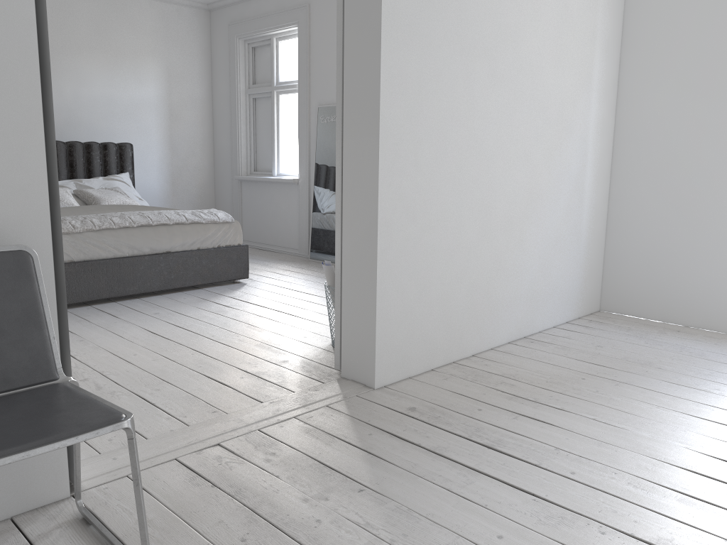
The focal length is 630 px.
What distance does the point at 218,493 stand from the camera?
195 cm

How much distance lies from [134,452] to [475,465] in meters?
1.20

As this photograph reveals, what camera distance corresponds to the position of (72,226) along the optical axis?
13.9 ft

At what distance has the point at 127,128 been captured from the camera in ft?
22.8

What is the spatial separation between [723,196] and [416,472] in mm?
2863

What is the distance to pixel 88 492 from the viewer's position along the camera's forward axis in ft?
6.40

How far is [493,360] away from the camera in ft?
10.8

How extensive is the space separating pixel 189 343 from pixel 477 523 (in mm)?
2183

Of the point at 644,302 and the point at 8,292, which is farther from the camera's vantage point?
the point at 644,302

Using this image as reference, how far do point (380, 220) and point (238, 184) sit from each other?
498cm

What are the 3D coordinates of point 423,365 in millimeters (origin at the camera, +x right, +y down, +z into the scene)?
(295, 470, 3094)

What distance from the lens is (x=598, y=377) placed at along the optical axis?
305 cm

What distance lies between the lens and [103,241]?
14.3 ft

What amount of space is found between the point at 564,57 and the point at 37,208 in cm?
301

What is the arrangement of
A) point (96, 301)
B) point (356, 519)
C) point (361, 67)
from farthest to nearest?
point (96, 301) > point (361, 67) > point (356, 519)

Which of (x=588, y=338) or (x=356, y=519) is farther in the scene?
(x=588, y=338)

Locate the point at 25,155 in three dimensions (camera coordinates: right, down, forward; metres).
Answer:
(-0.92, -0.31, 1.71)

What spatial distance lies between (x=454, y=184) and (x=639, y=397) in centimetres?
129

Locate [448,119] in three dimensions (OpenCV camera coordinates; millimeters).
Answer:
(401, -713, 2976)

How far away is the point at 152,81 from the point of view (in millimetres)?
7076

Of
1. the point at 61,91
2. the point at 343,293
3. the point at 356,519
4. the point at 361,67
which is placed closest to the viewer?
the point at 356,519

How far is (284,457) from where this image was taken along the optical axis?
2195 mm
